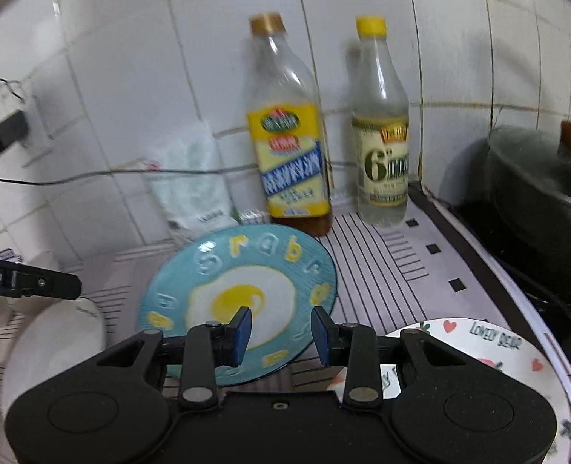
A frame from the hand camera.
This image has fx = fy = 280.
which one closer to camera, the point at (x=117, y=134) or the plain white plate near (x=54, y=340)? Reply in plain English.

Depth-wise, of the point at (x=117, y=134) and the plain white plate near (x=54, y=340), the nearer is the plain white plate near (x=54, y=340).

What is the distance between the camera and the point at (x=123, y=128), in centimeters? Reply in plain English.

From the lens, the point at (x=123, y=128) is about 30.9 cm away.

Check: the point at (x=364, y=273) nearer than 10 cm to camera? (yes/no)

no

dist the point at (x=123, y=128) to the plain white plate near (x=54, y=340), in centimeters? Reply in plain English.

The straight-line distance between the point at (x=123, y=128) and the plain white plate near (x=54, y=340) is 28.4 cm.

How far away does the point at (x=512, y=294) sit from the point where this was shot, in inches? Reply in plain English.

The point at (x=512, y=294) is at a depth of 8.6 in.

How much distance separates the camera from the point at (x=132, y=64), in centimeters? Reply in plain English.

Seen from the camera, the point at (x=132, y=64) lies at a depth of 26.4 cm.

